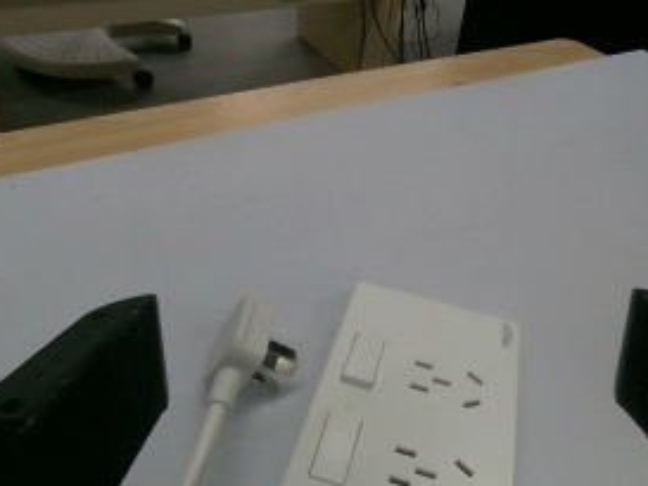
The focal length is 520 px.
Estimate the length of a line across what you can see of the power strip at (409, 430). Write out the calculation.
Actual size ≈ 8.6 cm
Endpoints: (304, 425), (513, 435)
Size in the image = sqrt((513 - 304)^2 + (435 - 425)^2) = 209 px
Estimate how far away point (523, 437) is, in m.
0.239
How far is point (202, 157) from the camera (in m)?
0.371
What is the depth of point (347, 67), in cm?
182.6
